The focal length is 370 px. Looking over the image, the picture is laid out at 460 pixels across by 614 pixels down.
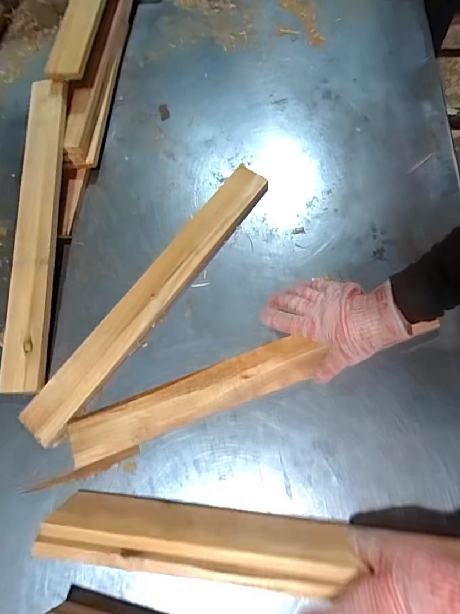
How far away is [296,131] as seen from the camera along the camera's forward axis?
25.09 inches

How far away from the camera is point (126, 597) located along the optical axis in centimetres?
46.7

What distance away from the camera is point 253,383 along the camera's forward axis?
50.1 cm

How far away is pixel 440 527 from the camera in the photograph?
431 millimetres

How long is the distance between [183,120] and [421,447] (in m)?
0.66

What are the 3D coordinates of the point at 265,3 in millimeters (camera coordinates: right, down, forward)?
(78, -666, 752)

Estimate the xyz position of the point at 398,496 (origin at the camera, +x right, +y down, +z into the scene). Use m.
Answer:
(0.198, 0.218, 0.452)

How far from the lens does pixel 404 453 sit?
468mm

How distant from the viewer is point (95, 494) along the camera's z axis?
49.1 centimetres

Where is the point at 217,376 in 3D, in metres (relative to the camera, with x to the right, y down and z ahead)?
(-0.014, 0.089, 0.510)

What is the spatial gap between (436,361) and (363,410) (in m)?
0.12

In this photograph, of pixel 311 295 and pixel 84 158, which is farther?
pixel 84 158

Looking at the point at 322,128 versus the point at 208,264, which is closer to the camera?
the point at 208,264

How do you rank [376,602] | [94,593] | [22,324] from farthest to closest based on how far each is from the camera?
[22,324]
[94,593]
[376,602]

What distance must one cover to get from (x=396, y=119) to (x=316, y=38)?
0.26 meters

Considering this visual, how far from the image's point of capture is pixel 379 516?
1.467ft

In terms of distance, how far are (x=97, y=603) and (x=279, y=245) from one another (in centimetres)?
49.4

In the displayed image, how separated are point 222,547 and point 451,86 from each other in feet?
6.01

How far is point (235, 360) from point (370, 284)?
0.750ft

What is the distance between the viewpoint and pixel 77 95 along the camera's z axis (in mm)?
635

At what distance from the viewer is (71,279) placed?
0.61 meters

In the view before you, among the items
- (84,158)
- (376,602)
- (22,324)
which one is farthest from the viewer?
(84,158)
